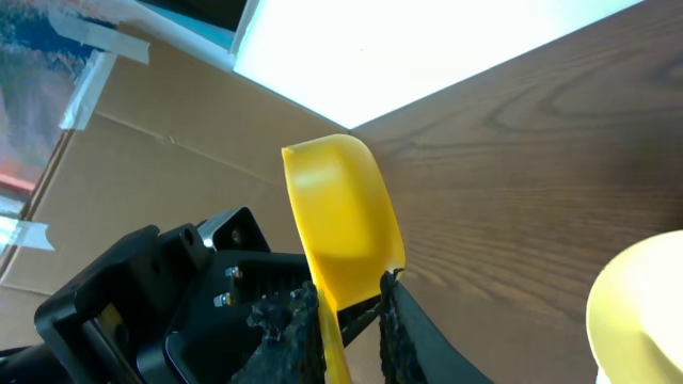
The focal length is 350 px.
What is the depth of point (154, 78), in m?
0.809
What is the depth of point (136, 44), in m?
0.799
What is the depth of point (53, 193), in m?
0.729
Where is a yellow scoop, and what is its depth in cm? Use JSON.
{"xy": [347, 225], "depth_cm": 10.5}
